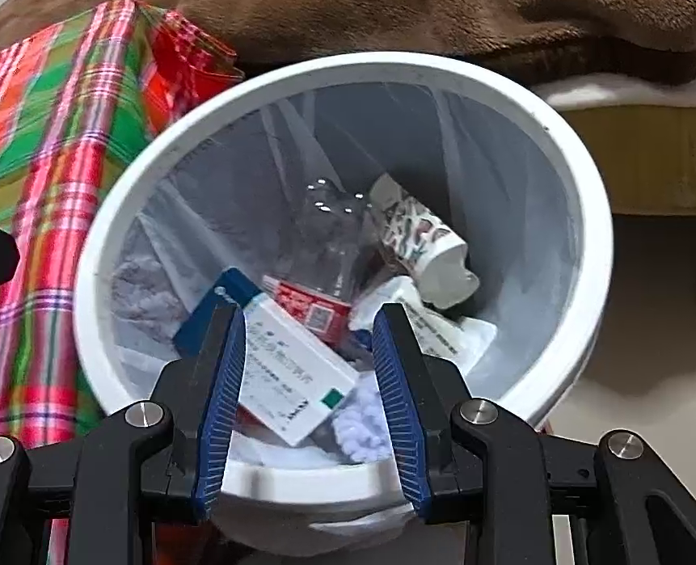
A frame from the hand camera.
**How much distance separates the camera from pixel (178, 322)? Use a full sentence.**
Pixel (178, 322) appears at a camera distance of 27.8 cm.

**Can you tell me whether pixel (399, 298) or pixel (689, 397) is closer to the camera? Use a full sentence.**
Between pixel (689, 397) and pixel (399, 298), the nearer to the camera turns out to be pixel (399, 298).

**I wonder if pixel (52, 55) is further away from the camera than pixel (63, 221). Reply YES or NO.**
YES.

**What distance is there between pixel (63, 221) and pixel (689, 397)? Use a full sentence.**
Measured point to point, pixel (63, 221) and pixel (689, 397) are 76.3 cm apart.

